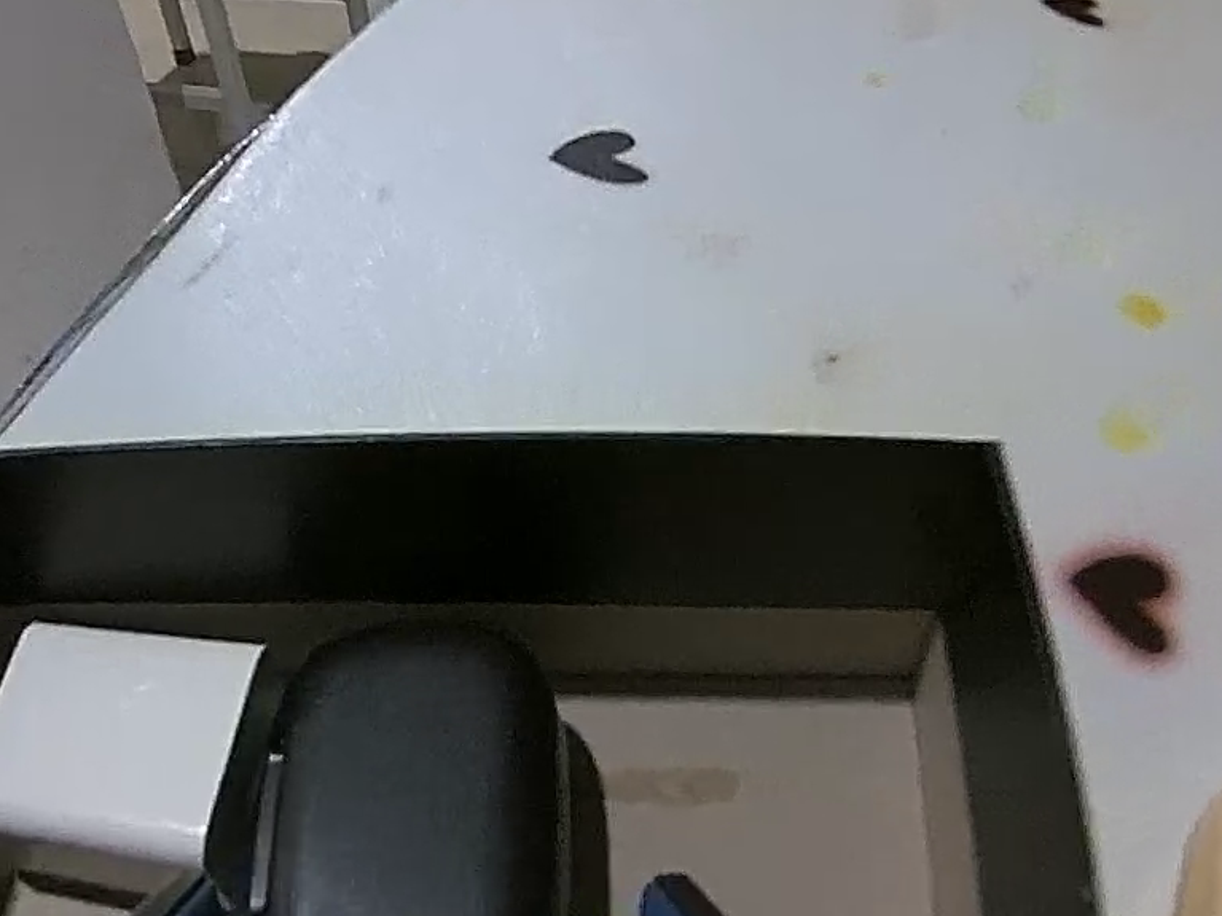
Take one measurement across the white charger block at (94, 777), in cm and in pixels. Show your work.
Actual span ≈ 4.6 cm
Edges: (66, 877), (136, 633)
Apparent span = sqrt((136 - 66)^2 + (877 - 633)^2) = 254 px
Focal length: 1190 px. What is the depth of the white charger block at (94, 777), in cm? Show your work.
Distance from the camera = focal length * actual span / apparent span = 1190 * 4.6 / 254 = 21.6 cm
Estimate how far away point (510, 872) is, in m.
0.181
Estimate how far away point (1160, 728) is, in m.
0.208
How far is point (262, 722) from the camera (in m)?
0.206
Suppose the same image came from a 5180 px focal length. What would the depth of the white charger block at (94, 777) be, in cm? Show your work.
Distance from the camera = focal length * actual span / apparent span = 5180 * 4.6 / 254 = 93.8 cm
